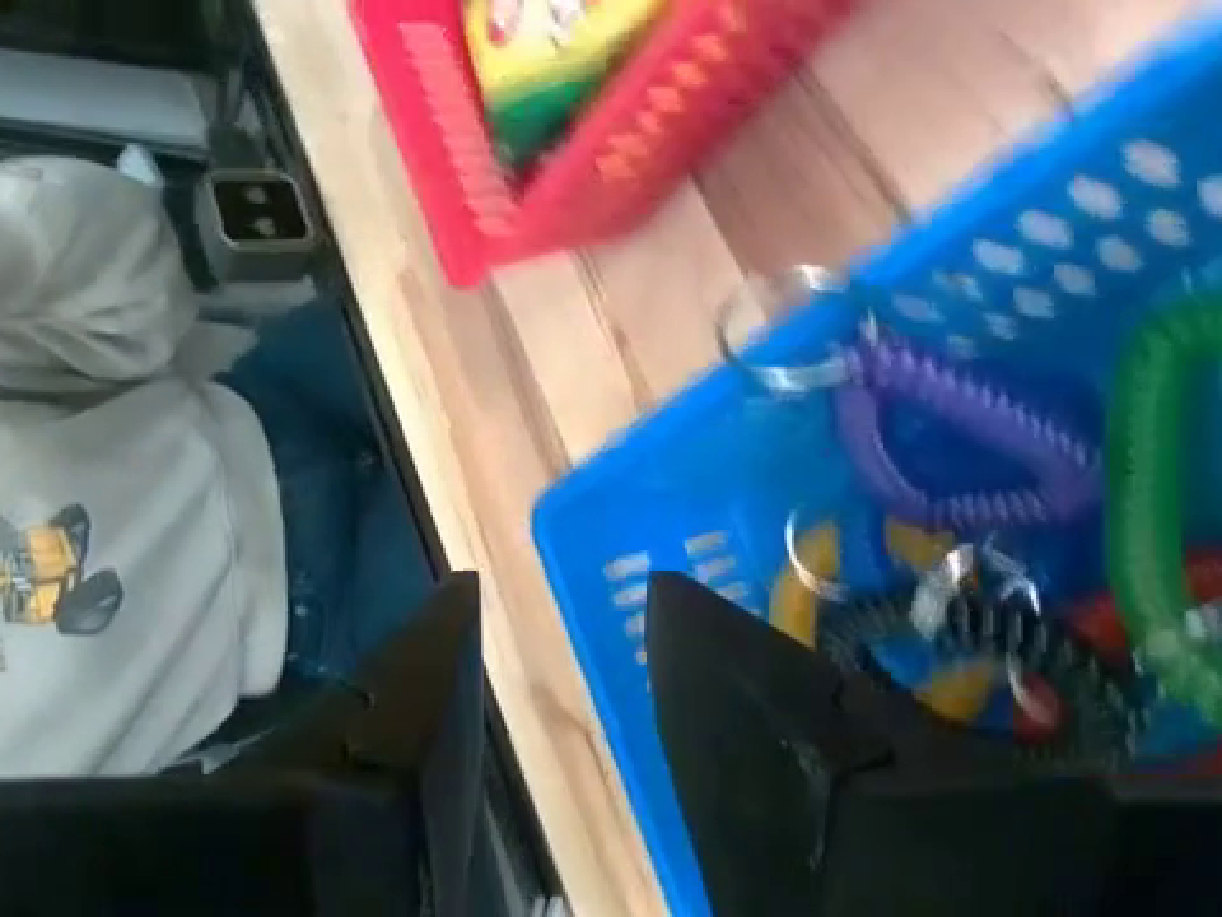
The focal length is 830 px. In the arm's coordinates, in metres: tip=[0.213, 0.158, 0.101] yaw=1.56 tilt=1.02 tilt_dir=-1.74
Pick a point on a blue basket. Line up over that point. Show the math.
Blue basket: pixel (1141, 202)
Going straight down, the gripper lands at: (959, 509)
Error right in the image ≈ 0.026 m
Error up in the image ≈ 0.053 m
Image right, in the arm's axes = (cos(yaw), sin(yaw)) = (cos(1.56), sin(1.56)) = (0.011, 1.000)
Image up, in the arm's axes = (-sin(yaw), cos(yaw)) = (-1.000, 0.011)
Move = error right * image right + error up * image up = 0.026 * (0.011, 1.000) + 0.053 * (-1.000, 0.011) = (-0.053, 0.027) m
Goal = tip + move = (0.213, 0.158) + (-0.053, 0.027) = (0.160, 0.185) m
Length of the move = sqrt((-0.053)^2 + 0.027^2) = 0.059 m
Lined up before the move (within 0.02 m)? 0.059 >= 0.02, so no
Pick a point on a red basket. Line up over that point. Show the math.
Red basket: pixel (724, 47)
Going straight down, the gripper lands at: (959, 509)
Error right in the image ≈ -0.048 m
Error up in the image ≈ 0.087 m
Image right, in the arm's axes = (cos(yaw), sin(yaw)) = (cos(1.56), sin(1.56)) = (0.011, 1.000)
Image up, in the arm's axes = (-sin(yaw), cos(yaw)) = (-1.000, 0.011)
Move = error right * image right + error up * image up = -0.048 * (0.011, 1.000) + 0.087 * (-1.000, 0.011) = (-0.088, -0.047) m
Goal = tip + move = (0.213, 0.158) + (-0.088, -0.047) = (0.125, 0.111) m
Length of the move = sqrt((-0.088)^2 + (-0.047)^2) = 0.100 m
Lined up before the move (within 0.02 m)? 0.100 >= 0.02, so no
